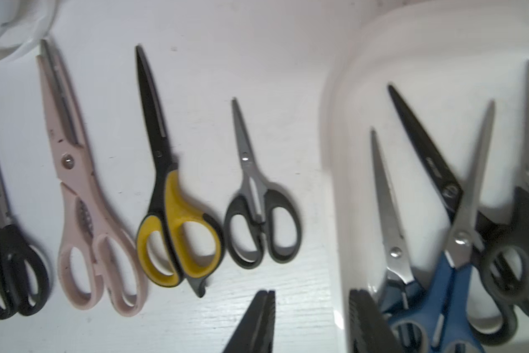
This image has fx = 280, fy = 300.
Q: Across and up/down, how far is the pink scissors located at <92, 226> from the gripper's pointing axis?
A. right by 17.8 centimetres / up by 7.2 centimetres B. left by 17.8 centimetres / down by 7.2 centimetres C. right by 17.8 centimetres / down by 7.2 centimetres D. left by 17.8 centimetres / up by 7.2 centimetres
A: B
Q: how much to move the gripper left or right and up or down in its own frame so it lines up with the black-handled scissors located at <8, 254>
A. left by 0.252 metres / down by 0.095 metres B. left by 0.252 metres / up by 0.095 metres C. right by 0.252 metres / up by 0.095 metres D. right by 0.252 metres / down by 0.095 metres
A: A
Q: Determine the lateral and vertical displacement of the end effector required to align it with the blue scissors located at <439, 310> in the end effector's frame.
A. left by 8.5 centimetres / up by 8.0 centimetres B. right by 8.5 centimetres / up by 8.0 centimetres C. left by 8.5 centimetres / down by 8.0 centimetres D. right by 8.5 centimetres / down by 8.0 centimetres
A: D
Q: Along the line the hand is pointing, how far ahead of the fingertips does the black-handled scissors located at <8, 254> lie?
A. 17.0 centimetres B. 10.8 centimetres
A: B
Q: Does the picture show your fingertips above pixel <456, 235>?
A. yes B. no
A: B
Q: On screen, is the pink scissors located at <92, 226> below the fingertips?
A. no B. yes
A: A
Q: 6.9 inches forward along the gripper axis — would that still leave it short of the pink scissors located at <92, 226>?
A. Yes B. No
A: B
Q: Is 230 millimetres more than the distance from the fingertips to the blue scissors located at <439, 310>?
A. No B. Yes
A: B
